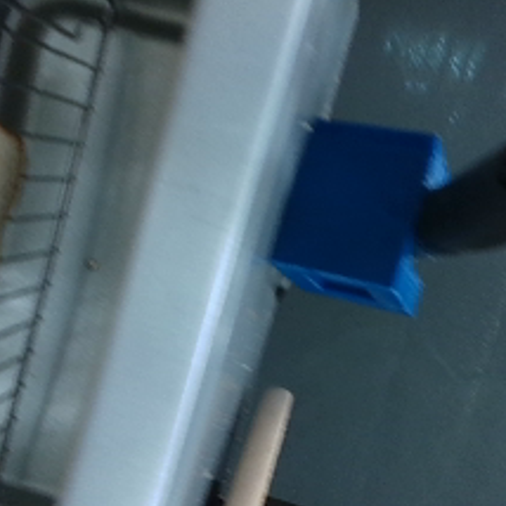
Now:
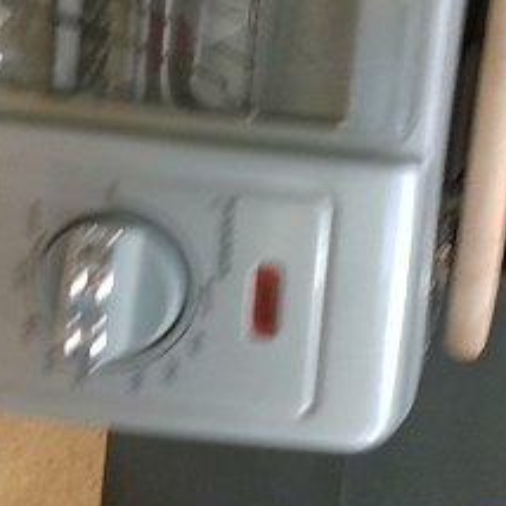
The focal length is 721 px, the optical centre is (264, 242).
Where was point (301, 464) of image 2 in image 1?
out of view
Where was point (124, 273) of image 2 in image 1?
out of view
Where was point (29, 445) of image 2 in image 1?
out of view
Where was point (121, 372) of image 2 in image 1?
out of view
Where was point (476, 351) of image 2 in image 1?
out of view
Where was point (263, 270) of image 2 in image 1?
out of view
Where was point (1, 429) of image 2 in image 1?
out of view
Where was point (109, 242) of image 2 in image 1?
out of view
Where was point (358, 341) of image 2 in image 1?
out of view
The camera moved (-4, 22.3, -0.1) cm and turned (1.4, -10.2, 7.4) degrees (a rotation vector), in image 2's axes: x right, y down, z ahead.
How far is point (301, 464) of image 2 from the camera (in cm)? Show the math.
Match in image 1: out of view, so can't triangulate
Estimated depth ≈ 53.2 cm
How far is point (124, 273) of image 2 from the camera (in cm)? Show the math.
Match in image 1: out of view, so can't triangulate
Estimated depth ≈ 17.0 cm
